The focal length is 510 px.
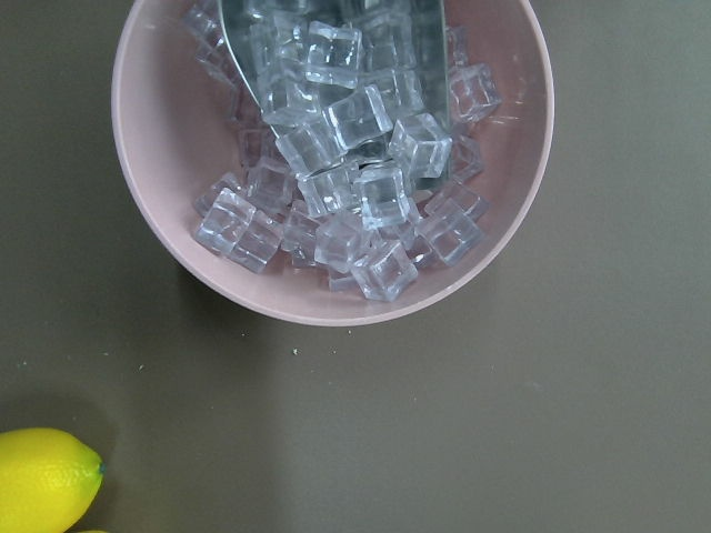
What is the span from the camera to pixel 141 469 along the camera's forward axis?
1.097 feet

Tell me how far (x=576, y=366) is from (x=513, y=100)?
0.18 metres

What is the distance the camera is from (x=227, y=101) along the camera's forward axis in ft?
0.99

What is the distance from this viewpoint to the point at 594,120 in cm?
33.6

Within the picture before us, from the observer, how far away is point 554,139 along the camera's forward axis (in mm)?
336

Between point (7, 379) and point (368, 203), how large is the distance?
26.5cm

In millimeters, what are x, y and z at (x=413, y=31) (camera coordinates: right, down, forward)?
(27, -112, 246)

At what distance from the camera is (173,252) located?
234 millimetres

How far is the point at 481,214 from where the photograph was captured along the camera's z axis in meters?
0.27

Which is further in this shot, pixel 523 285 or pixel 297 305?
pixel 523 285

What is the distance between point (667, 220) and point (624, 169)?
45mm

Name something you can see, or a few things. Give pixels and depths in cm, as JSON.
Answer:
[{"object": "pink ice bowl", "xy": [334, 168], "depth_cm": 25.0}]

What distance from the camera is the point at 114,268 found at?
0.33 m

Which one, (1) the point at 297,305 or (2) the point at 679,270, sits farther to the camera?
(2) the point at 679,270

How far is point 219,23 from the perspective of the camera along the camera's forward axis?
0.23 meters

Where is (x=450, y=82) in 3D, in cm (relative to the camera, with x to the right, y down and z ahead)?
(5.1, -10.0, 28.1)

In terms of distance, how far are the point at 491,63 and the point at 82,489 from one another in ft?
1.09

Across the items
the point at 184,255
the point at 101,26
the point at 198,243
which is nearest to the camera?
the point at 184,255
